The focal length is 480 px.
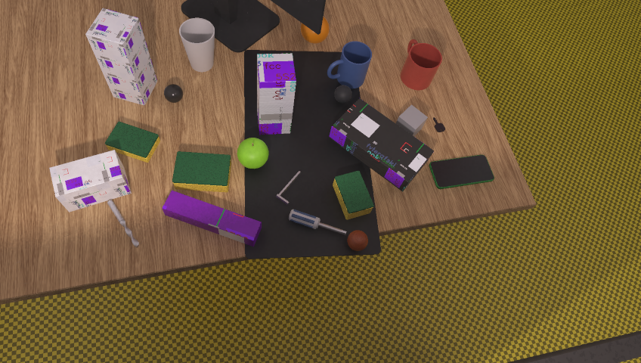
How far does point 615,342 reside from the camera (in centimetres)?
48.6

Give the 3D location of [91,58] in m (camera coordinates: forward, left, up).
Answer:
(1.140, 0.550, 0.294)

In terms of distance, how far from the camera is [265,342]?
1.703 meters

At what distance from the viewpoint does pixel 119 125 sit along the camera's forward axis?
3.404 ft

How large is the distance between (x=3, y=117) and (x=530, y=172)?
1.998 meters

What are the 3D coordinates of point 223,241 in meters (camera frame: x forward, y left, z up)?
(0.975, 0.199, -0.123)

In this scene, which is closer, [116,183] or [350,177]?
[116,183]

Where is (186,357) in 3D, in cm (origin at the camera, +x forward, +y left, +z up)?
(165.0, 46.5, -61.0)

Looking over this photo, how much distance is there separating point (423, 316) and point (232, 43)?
1223 millimetres

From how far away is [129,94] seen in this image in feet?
3.521

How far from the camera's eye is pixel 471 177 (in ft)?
3.627

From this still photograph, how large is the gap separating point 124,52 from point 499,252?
1.621 metres

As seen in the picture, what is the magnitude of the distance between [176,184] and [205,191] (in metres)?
0.064

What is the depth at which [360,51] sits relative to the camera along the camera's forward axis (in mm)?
1163

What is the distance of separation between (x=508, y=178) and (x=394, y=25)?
20.39 inches

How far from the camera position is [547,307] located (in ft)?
6.187

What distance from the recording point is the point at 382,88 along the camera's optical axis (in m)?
1.204

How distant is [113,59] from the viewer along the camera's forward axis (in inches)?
38.20

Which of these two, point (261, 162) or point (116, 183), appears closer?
point (116, 183)

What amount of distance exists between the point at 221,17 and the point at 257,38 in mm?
114
